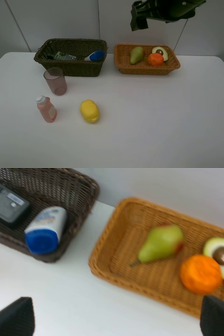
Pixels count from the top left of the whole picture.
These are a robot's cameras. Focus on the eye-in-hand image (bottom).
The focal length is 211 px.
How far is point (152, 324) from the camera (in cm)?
40.0
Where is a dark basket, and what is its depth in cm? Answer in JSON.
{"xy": [84, 196], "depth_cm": 42.8}
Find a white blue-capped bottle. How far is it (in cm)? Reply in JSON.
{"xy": [46, 231], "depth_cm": 33.8}
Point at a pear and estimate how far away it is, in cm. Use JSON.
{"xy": [161, 243], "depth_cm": 39.1}
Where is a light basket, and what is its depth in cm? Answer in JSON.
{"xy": [105, 245], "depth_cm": 39.4}
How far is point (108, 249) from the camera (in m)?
0.412
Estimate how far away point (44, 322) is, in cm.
38.6
